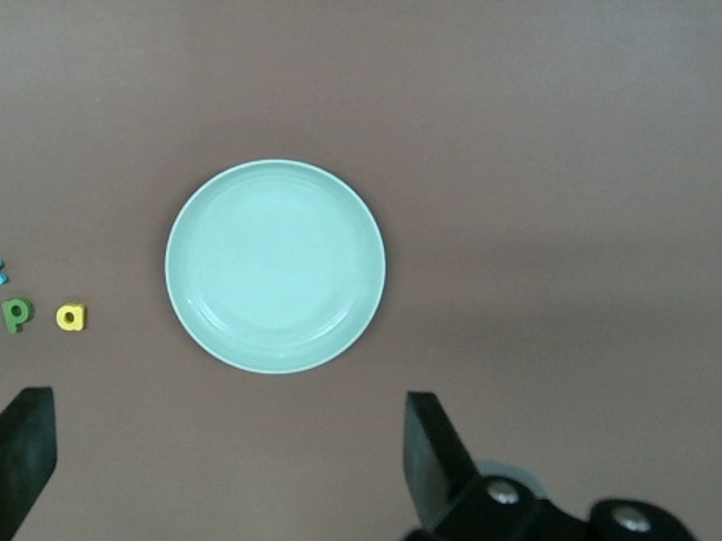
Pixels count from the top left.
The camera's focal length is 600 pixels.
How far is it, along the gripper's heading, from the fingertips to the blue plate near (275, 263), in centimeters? ~38.9 cm.
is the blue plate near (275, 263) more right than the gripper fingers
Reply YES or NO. YES.
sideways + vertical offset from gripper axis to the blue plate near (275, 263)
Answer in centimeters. Right 1.6 cm / down 5.6 cm.
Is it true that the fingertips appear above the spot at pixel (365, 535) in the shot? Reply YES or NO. YES.
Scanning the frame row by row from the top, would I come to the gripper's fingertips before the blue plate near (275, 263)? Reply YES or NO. NO.
